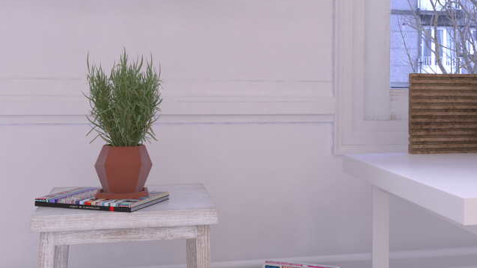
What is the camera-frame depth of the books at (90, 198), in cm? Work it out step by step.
Edges: (36, 197), (162, 201)
Actual size across the view ≈ 29.9 cm
Size in pixels = √((162 − 36)² + (201 − 197)²) = 126 px
Focal length ≈ 660 px
Depth = focal length × actual size / size in pixels = 660 × 29.9 / 126 = 156.6 cm
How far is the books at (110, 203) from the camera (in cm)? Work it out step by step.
Edges: (38, 206), (168, 193)
Actual size across the view ≈ 31.0 cm
Size in pixels = √((168 − 38)² + (206 − 193)²) = 131 px
Depth = focal length × actual size / size in pixels = 660 × 31.0 / 131 = 156.2 cm
